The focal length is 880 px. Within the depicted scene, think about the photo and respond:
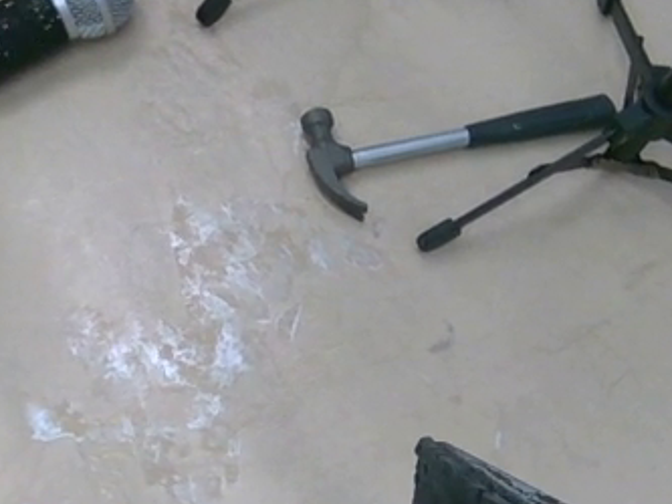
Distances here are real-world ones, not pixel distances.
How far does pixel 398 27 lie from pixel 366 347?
196 mm

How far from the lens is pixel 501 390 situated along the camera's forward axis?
45.7cm

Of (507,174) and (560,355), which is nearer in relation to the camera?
(560,355)

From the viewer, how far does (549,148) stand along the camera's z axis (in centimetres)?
51.3

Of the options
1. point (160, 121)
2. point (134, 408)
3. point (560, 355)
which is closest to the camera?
point (134, 408)

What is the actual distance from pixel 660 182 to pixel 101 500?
33.9cm

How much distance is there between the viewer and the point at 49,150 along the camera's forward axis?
19.15 inches

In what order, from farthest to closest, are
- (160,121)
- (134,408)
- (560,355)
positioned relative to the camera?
(160,121) → (560,355) → (134,408)

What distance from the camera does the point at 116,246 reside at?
46.7 centimetres

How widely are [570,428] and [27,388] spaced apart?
27.3 cm

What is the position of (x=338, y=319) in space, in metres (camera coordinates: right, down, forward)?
(-0.001, 0.035, 0.464)

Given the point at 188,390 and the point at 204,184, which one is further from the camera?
the point at 204,184

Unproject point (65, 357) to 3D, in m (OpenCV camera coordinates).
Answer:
(-0.141, 0.055, 0.441)

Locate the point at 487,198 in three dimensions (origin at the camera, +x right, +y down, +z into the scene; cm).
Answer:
(7.8, -2.8, 49.7)

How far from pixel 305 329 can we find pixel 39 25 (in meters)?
0.225

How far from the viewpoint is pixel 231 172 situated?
0.491 m

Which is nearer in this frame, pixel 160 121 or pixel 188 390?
pixel 188 390

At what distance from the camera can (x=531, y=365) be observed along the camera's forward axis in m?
0.464

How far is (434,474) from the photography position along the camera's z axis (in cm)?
14.1

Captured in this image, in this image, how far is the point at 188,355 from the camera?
1.470ft

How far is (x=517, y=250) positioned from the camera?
48.7 cm

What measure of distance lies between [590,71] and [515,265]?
0.418 ft

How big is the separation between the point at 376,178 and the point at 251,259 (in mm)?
83
